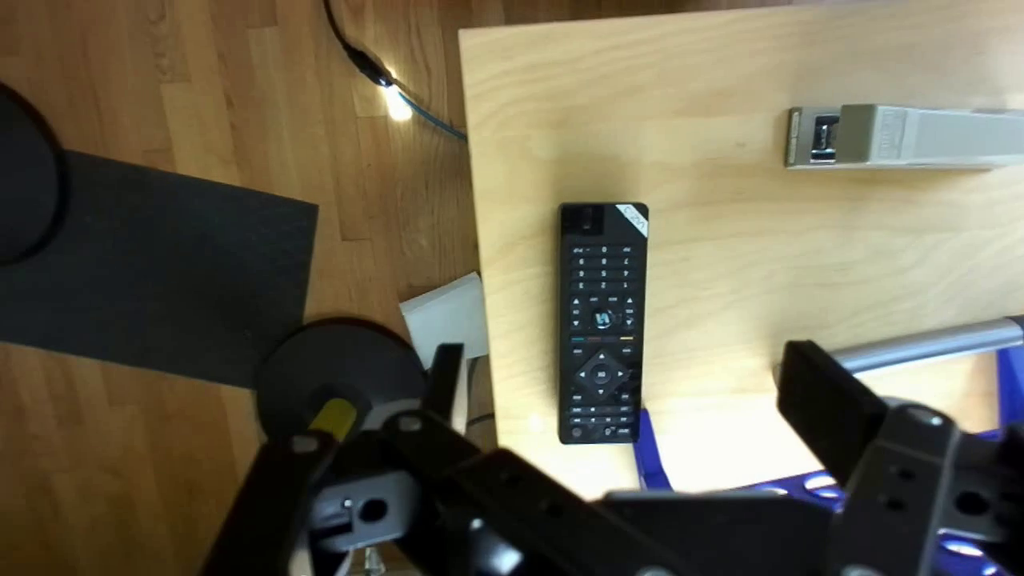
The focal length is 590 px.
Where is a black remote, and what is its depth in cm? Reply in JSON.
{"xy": [602, 246], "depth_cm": 36.3}
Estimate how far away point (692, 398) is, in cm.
41.5
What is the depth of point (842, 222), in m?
0.389
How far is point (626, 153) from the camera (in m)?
0.374
